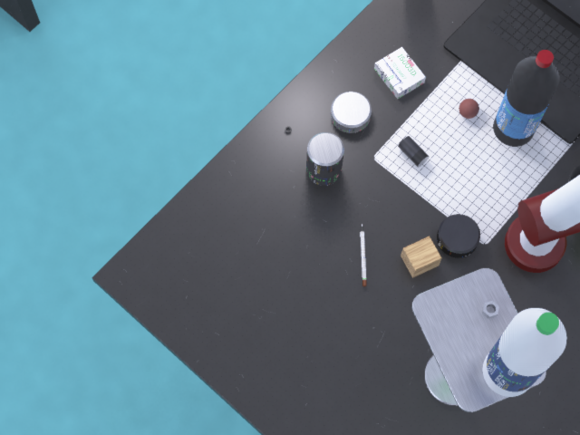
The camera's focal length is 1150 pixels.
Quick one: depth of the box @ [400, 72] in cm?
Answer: 244 cm.
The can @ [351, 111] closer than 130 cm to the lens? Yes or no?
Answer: No.
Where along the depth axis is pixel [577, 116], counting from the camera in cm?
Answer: 242 cm.
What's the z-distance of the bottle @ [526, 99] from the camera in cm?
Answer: 221 cm.
